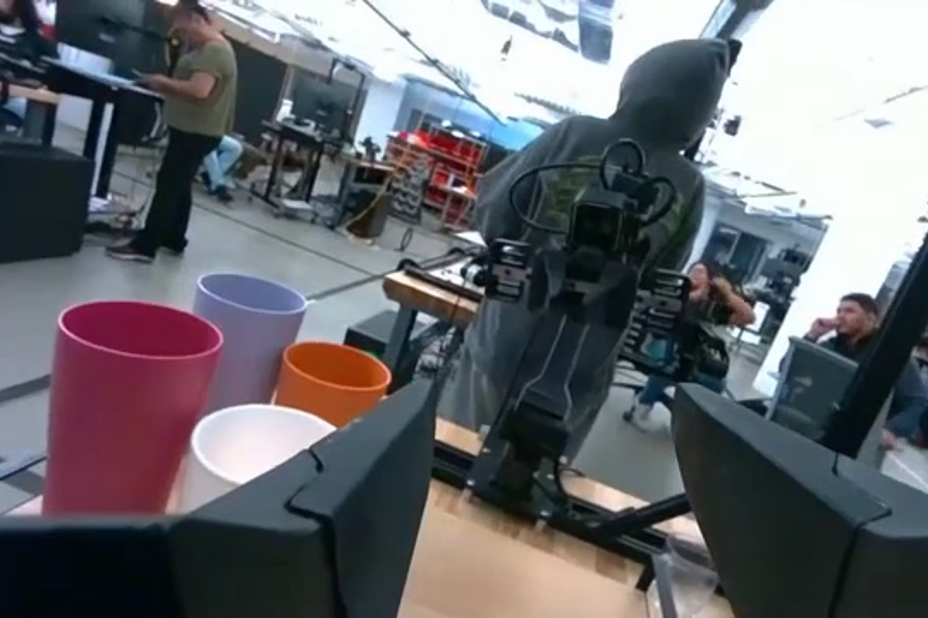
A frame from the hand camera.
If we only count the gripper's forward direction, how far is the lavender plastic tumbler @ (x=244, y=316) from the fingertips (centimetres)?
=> 25.9 cm
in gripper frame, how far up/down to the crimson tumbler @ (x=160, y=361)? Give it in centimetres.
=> 6.2 cm down
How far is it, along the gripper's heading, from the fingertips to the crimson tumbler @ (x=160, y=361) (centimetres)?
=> 15.5 cm
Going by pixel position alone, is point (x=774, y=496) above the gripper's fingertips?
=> No
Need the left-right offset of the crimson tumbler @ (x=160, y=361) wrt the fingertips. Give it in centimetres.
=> 18.8 cm left
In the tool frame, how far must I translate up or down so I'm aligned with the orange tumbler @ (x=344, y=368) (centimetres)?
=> 13.5 cm down
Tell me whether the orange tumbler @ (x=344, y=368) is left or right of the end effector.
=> Left
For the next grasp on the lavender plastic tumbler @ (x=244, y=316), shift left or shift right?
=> Left
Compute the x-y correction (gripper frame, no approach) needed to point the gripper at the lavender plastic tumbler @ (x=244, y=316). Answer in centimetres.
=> 19.5 cm left, 7.6 cm down
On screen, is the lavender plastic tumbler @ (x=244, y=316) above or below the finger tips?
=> Above
